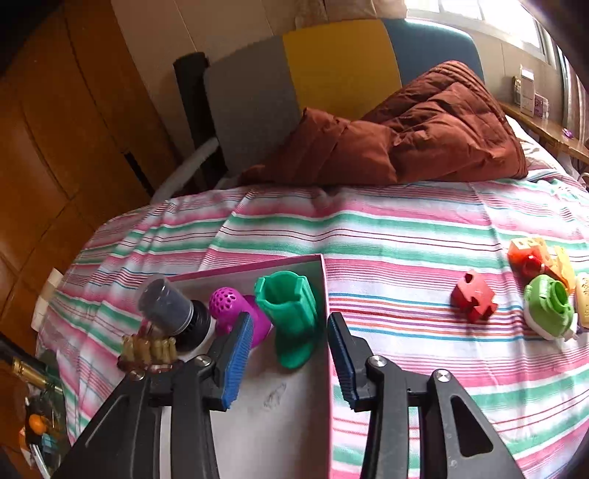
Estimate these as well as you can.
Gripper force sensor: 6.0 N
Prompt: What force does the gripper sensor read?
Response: 6.0 N

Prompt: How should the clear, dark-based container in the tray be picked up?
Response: Gently, gripping around its sides.

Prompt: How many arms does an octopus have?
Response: Eight arms

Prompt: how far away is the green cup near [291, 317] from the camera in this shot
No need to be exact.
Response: 14 cm

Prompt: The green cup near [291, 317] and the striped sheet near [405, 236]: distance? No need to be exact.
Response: 15 cm

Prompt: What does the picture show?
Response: A robot gripper is over a bed with a striped sheet, a tray of small objects, several colourful toy-like items and a bunched-up quilt.

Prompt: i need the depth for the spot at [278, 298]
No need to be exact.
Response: 15 cm

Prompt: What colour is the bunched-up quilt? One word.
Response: Brown

